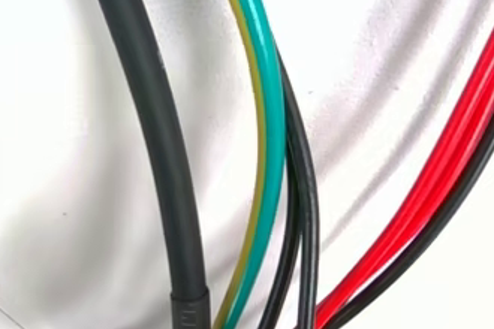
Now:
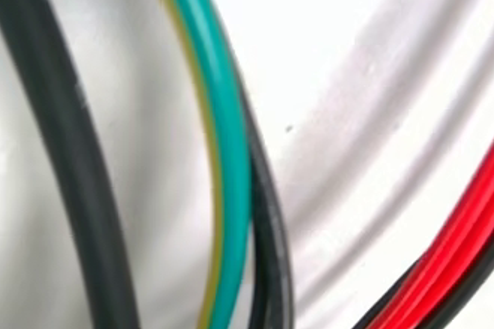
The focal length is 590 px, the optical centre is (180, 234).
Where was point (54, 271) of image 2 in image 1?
[122, 216]
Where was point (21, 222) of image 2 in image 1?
[97, 174]
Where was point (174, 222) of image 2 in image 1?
[219, 171]
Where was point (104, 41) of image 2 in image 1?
[166, 26]
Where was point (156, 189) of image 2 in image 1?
[205, 144]
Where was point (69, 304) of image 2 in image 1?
[133, 245]
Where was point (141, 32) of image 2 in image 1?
[195, 18]
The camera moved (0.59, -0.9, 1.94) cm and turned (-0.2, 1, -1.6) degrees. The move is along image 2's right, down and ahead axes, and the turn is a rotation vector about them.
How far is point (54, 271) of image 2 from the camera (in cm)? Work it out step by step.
Match in image 1: (122, 216)
Lens distortion: small
Corrected for the turn = (122, 216) rotated by (0.2, -1, 1.6) degrees = (112, 212)
Parallax in y = 212 − 271 = -59 px
Pixels from centre = 212 − 234 = -22 px
Depth = (focal length × move down − pixels from centre × move ahead) ÷ parallax = (590 × (-0.9) − (-22) × 1.94) ÷ (-59) = (-531 − (-42.68)) ÷ (-59) = -488.32 ÷ (-59) = 8.3 cm
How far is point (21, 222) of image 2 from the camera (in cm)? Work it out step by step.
Match in image 1: (97, 174)
Lens distortion: small
Corrected for the turn = (97, 174) rotated by (0.2, -1, 1.6) degrees = (88, 169)
Parallax in x = 88 − 21 = 67 px
Pixels from centre = 88 − 180 = -92 px
Depth = (focal length × move right − pixels from centre × move ahead) ÷ parallax = (590 × 0.59 − (-92) × 1.94) ÷ 67 = (348.1 − (-178.48)) ÷ 67 = 526.58 ÷ 67 = 7.9 cm
